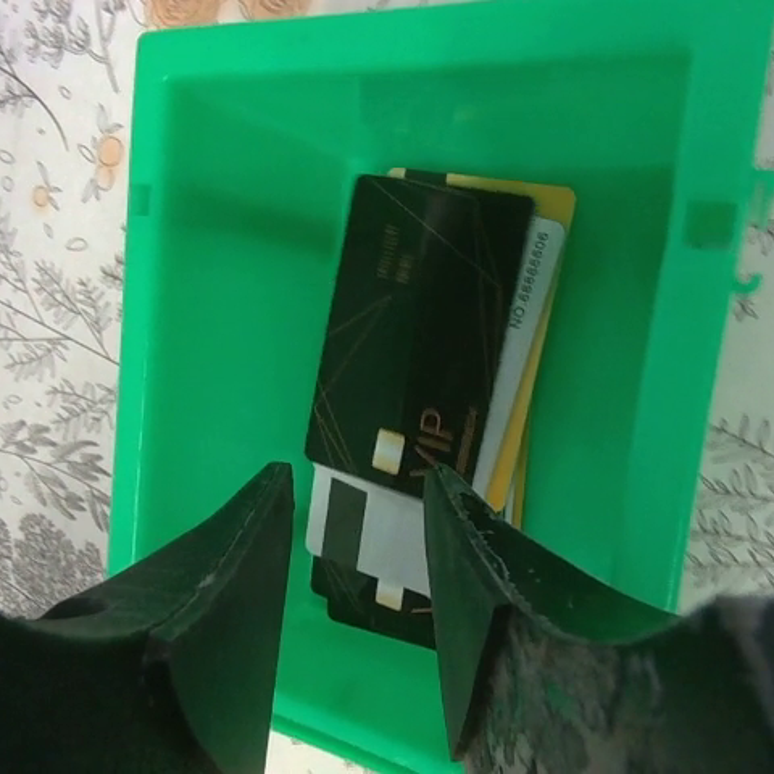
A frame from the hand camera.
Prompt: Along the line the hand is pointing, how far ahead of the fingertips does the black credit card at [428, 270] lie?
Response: Estimated 6.5 cm.

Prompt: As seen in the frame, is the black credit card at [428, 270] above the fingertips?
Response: Yes.

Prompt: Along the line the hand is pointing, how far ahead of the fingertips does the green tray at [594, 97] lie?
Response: Estimated 3.9 cm.

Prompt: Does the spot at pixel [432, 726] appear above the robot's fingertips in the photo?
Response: No.

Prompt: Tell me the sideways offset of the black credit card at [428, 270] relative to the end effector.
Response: It's 1.9 cm right.

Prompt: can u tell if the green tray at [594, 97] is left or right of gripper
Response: I'm going with right.

